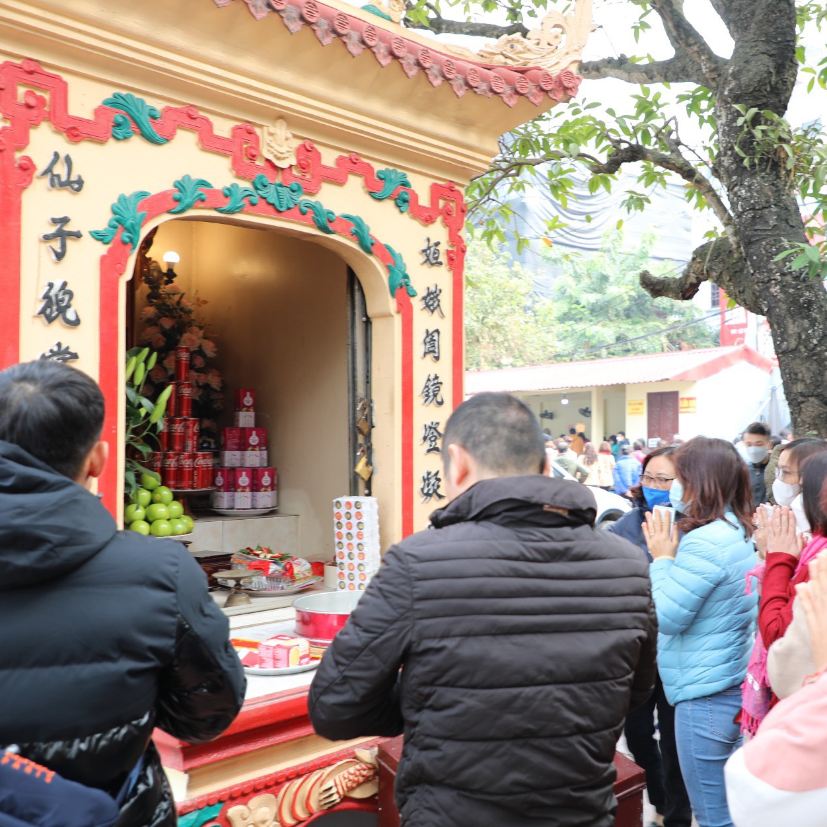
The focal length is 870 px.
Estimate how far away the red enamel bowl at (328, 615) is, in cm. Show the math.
Edge pixels: (292, 604), (357, 604)
Physical span: about 23.6 cm
Apparent span = 357 - 292 = 65 px
Depth = focal length * physical span / apparent span = 870 * 23.6 / 65 = 315.9 cm
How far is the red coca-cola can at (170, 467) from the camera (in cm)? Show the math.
Edge pixels: (172, 451), (171, 488)
Physical span: about 17.8 cm
Apparent span = sqrt((172 - 171)^2 + (488 - 451)^2) = 37 px
Depth = focal length * physical span / apparent span = 870 * 17.8 / 37 = 418.5 cm
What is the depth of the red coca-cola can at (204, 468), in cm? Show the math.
Edge pixels: (203, 451), (203, 488)
Physical span: about 18.0 cm
Apparent span = 488 - 451 = 37 px
Depth = focal length * physical span / apparent span = 870 * 18.0 / 37 = 423.2 cm
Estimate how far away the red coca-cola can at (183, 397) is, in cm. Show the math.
Edge pixels: (182, 381), (182, 417)
Physical span: about 17.5 cm
Apparent span = 417 - 381 = 36 px
Depth = focal length * physical span / apparent span = 870 * 17.5 / 36 = 422.9 cm
